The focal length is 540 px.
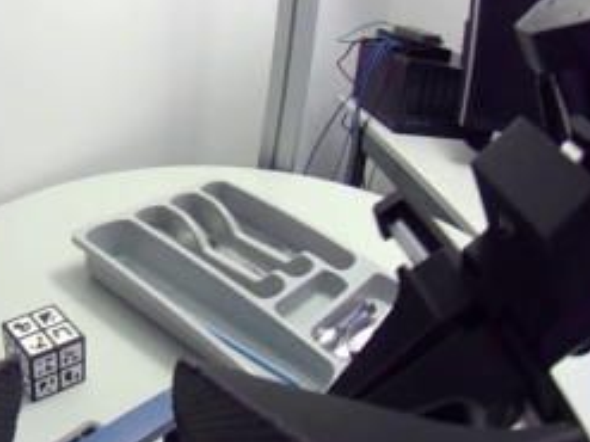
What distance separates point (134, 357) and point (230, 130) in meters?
0.501

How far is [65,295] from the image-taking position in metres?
0.568

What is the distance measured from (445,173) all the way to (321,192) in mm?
256

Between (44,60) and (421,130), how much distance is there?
783 millimetres

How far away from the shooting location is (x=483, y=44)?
3.330 ft

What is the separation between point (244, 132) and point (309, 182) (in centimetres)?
14.5

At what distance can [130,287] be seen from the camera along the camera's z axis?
20.74 inches

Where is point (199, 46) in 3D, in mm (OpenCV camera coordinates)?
(-136, -270, 802)

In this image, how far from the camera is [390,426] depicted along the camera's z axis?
6.5 cm

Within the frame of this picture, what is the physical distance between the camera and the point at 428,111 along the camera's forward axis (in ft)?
3.745

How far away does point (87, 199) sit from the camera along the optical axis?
72.3 cm

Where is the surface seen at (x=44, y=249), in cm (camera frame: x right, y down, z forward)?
(-31.0, 3.6, 62.1)

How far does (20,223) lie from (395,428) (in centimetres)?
68.3

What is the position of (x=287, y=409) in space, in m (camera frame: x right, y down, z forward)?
(0.000, 0.025, 0.069)

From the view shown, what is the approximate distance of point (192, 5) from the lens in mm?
769

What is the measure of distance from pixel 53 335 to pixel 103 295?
19.4cm

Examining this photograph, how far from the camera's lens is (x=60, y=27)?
652 millimetres

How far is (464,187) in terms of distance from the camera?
3.257 feet
